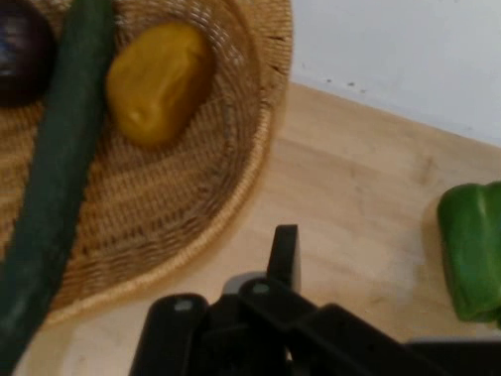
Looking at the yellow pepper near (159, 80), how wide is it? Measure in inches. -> 2.6 in.
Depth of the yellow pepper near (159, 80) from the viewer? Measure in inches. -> 15.9 in.
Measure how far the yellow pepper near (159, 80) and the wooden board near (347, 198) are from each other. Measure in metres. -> 0.154 m.
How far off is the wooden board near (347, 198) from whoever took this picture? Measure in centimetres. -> 42.7 cm.
